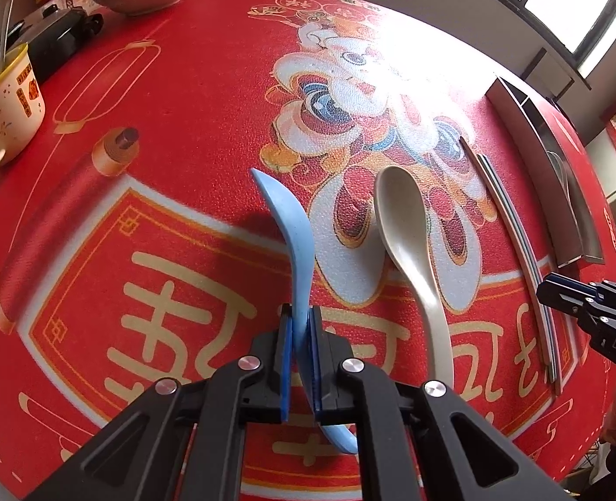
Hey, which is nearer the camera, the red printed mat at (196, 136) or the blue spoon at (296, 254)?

the blue spoon

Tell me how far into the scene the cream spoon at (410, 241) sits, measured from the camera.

144 millimeters

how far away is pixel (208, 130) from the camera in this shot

160 millimeters

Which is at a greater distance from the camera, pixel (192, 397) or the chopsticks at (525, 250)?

the chopsticks at (525, 250)

